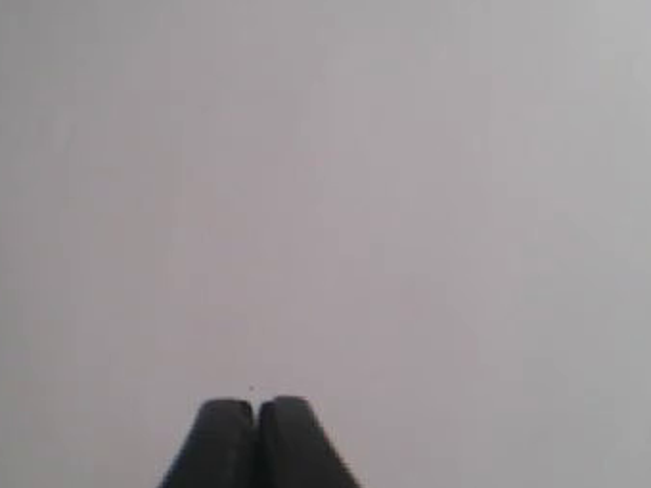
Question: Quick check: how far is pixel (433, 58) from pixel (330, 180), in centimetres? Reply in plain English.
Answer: The 3D distance between pixel (433, 58) and pixel (330, 180) comes to 11.6 centimetres.

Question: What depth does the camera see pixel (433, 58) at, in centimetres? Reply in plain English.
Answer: From where the picture was taken, pixel (433, 58) is about 68.8 centimetres away.

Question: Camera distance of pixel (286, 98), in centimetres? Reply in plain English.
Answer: The picture puts pixel (286, 98) at a depth of 68.5 centimetres.

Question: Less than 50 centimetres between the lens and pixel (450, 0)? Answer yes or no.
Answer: No.

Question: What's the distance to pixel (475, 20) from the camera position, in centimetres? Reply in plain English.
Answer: The z-distance from the camera to pixel (475, 20) is 68.9 centimetres.

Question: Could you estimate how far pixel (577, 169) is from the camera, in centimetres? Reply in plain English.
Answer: The scene depth at pixel (577, 169) is 68.8 centimetres.

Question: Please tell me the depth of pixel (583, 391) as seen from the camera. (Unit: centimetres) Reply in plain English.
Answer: The range from the camera to pixel (583, 391) is 68.5 centimetres.

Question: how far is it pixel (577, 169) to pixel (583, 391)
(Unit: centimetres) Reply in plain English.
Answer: Going straight from pixel (577, 169) to pixel (583, 391) covers 15.6 centimetres.

